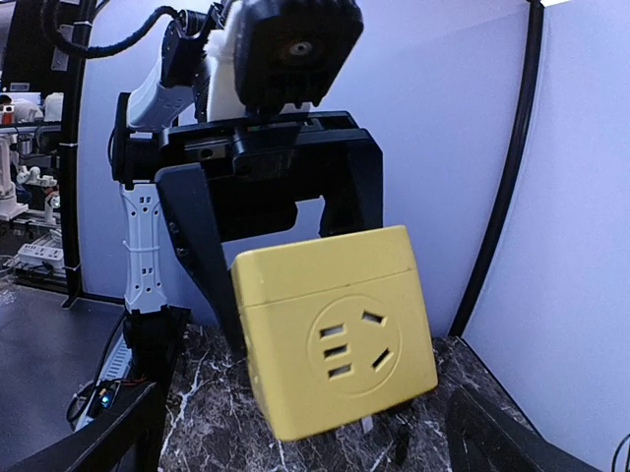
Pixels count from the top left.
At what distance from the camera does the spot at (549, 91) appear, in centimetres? approximately 61.0 cm
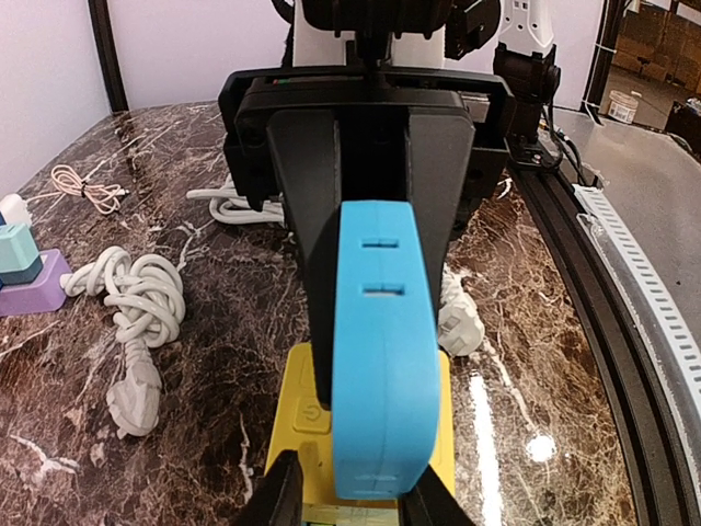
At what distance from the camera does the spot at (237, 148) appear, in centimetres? approximately 12.4 cm
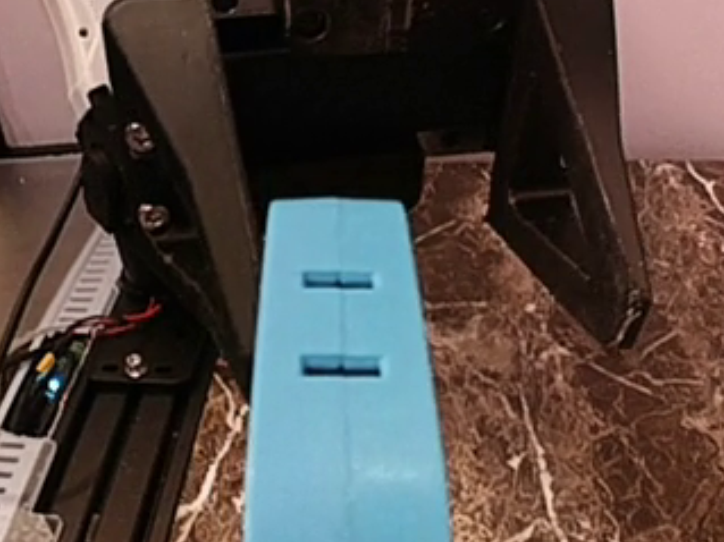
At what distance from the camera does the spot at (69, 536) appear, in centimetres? approximately 36.5 cm
